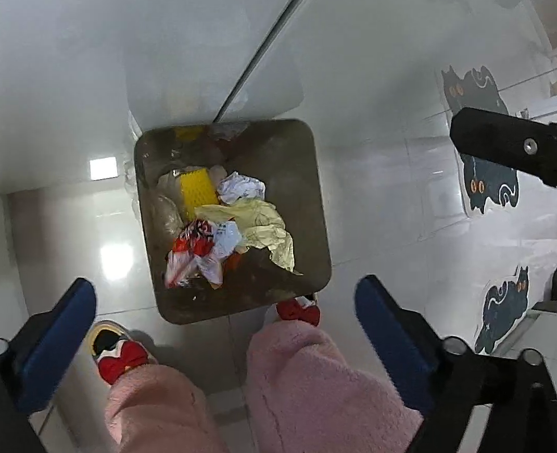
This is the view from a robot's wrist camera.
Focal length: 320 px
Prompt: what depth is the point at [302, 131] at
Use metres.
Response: around 0.352 m

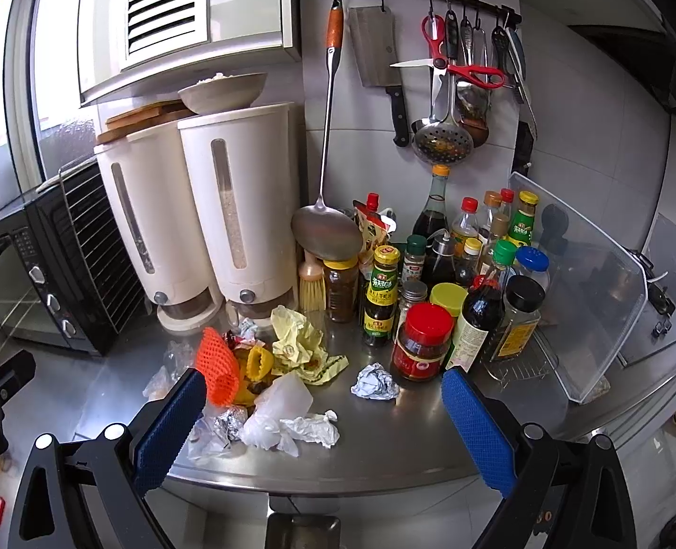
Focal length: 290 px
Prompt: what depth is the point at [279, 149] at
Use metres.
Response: around 0.385 m

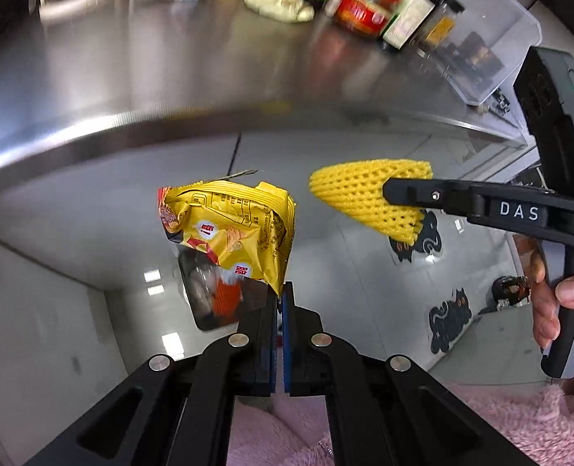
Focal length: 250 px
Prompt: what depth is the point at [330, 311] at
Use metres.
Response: around 1.020 m

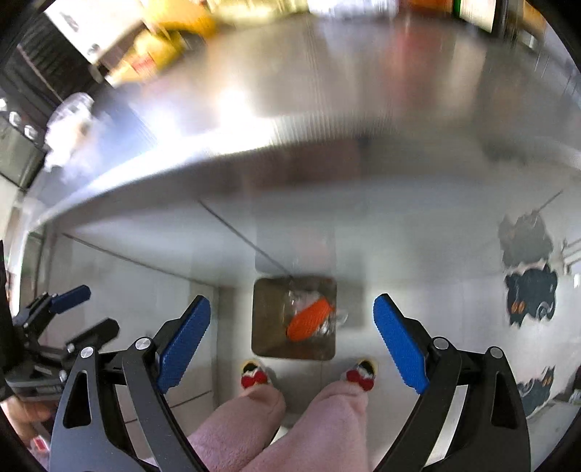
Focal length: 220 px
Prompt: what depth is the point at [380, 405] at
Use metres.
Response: around 0.637 m

